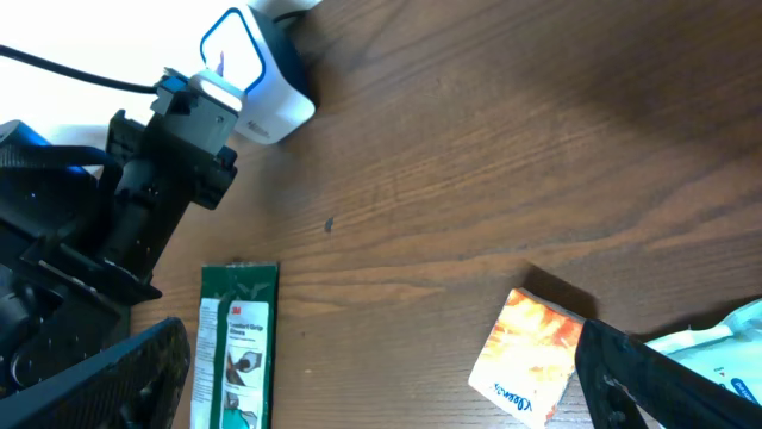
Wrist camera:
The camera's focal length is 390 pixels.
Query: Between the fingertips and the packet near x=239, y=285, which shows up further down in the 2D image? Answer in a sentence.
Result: In the 2D image, the fingertips appear further down.
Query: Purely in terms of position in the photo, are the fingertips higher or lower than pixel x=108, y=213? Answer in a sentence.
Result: In the photo, the fingertips appear lower than pixel x=108, y=213.
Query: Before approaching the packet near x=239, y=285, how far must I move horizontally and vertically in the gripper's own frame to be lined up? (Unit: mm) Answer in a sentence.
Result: The sideways and vertical offset from the gripper's axis to the packet near x=239, y=285 is 160 mm to the left and 188 mm down.
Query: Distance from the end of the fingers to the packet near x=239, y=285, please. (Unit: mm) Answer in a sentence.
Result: From the fingertips, the distance to the packet near x=239, y=285 comes to 385 mm.
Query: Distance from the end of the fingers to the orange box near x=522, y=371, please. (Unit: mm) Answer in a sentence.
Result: From the fingertips, the distance to the orange box near x=522, y=371 comes to 183 mm.
